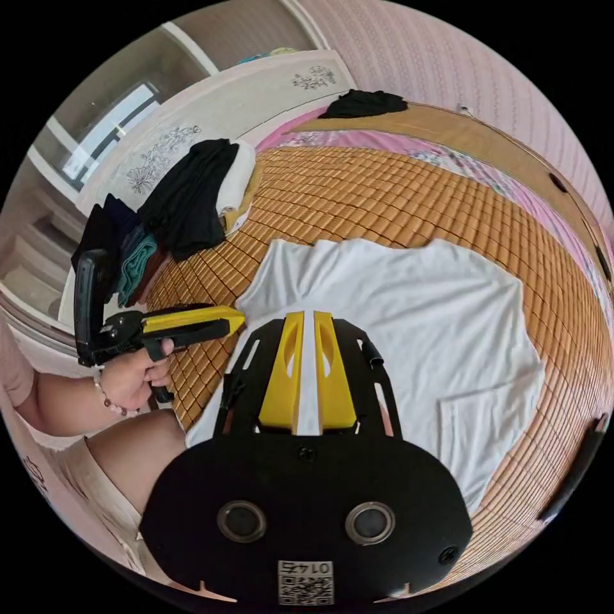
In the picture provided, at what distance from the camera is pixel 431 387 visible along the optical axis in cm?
17.4

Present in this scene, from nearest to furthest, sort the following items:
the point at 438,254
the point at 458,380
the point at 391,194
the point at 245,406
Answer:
the point at 245,406 < the point at 458,380 < the point at 438,254 < the point at 391,194

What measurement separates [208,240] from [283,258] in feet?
0.652

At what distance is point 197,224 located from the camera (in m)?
0.332

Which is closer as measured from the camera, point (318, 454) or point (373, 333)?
point (318, 454)

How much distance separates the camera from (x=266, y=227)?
0.362m

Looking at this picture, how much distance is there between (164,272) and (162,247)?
0.104 metres

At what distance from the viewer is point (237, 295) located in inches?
12.44

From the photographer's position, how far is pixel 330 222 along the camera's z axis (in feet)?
1.003

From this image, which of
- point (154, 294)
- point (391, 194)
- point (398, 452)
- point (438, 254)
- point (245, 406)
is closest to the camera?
point (398, 452)

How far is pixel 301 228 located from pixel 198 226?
23.5cm

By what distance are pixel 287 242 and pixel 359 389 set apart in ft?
1.006

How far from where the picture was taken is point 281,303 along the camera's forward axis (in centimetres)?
27.7

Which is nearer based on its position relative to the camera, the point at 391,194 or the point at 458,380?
the point at 458,380

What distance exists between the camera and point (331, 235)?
29.6 cm

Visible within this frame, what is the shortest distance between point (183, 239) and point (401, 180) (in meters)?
0.517

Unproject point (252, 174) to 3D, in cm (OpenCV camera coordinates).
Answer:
(-16.3, -41.3, 43.0)

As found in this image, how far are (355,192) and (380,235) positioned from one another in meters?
0.136

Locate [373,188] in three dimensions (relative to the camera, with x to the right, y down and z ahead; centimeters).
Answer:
(14.1, -26.1, 31.2)

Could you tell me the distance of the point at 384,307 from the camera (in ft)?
0.740

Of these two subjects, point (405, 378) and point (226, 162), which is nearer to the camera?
point (405, 378)

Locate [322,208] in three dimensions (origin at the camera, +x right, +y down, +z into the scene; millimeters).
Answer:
(32, -208, 326)

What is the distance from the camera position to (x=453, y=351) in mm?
178
